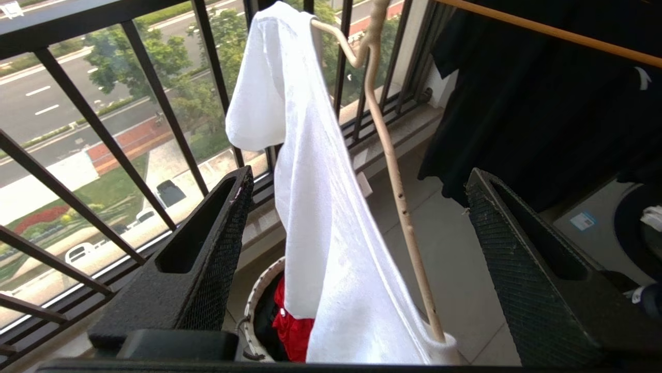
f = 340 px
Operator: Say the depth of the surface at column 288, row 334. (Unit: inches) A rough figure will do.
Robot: 36 inches
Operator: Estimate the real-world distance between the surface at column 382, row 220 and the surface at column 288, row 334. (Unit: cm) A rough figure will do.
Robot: 81 centimeters
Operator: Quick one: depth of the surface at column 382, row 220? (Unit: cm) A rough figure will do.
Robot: 160 centimeters
